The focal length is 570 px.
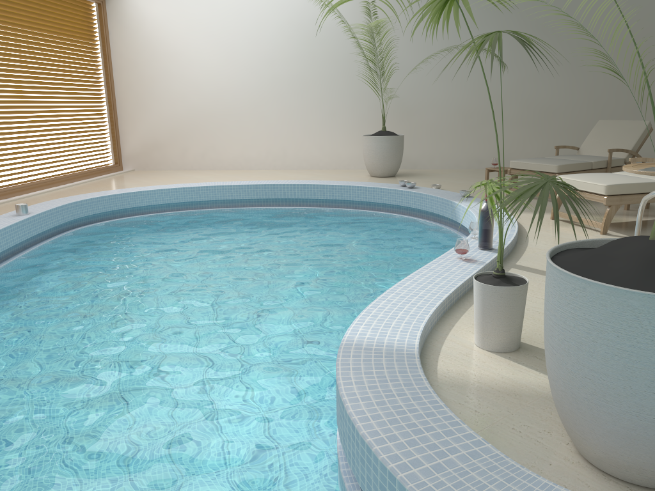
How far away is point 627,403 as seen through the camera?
1.55 m

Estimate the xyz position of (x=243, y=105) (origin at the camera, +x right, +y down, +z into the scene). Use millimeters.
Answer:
(-1483, -2464, 10001)

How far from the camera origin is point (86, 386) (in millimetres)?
2910

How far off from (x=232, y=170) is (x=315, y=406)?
317 inches

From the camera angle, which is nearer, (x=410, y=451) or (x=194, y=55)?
(x=410, y=451)

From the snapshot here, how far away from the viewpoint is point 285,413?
2.62m

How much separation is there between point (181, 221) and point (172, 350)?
395 cm

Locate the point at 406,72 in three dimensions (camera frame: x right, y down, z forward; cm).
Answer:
(133, -291, 953)

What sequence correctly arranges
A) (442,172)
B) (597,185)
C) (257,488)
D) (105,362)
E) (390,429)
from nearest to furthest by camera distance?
(390,429) → (257,488) → (105,362) → (597,185) → (442,172)

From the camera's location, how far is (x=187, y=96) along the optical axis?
33.1 feet

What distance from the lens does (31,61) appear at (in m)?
8.26

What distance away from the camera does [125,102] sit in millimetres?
10252

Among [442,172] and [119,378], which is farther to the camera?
[442,172]

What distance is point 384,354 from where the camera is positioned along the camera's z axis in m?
2.43

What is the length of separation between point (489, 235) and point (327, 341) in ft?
4.91

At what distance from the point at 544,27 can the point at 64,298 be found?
27.1 ft

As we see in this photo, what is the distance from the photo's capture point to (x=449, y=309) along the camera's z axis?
3.18 meters

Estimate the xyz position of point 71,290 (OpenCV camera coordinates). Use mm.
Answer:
(-2007, 354, 4454)

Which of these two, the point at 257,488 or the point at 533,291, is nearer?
the point at 257,488

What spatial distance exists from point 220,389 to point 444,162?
771 centimetres

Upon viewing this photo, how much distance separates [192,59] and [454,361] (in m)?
8.79

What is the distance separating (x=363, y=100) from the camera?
31.9ft

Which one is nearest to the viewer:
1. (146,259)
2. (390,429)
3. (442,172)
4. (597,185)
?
(390,429)
